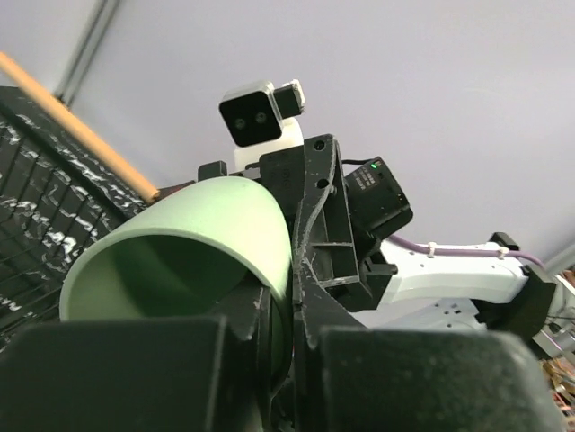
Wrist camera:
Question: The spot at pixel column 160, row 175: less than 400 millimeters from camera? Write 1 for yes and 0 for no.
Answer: 0

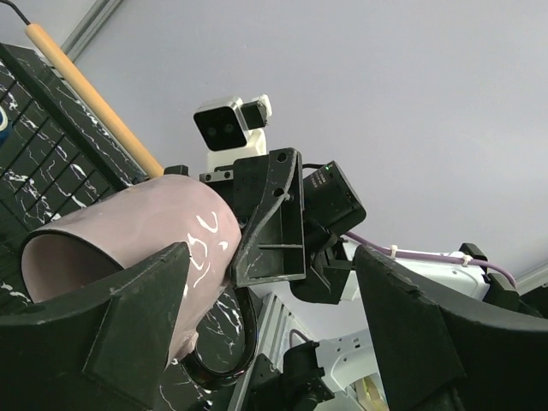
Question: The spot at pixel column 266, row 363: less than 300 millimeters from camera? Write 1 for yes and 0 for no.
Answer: 0

